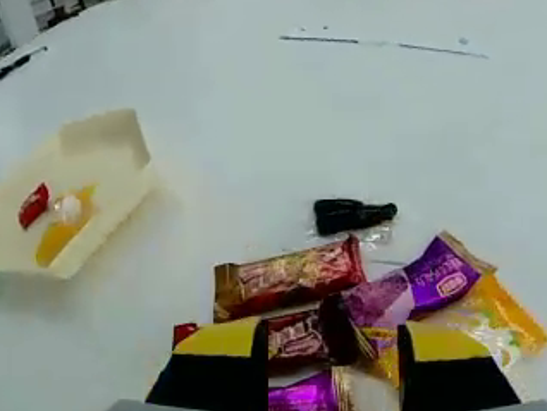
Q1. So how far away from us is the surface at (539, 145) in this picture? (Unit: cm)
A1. Around 22.7 cm

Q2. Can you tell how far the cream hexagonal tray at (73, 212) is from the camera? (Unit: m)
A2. Around 0.250 m

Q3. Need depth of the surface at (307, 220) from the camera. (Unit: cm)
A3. Around 23.2 cm

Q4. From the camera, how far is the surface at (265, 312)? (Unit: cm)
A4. Around 18.8 cm

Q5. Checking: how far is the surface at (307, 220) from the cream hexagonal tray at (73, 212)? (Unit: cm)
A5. Around 17.7 cm

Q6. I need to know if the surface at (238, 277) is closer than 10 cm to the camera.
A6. No

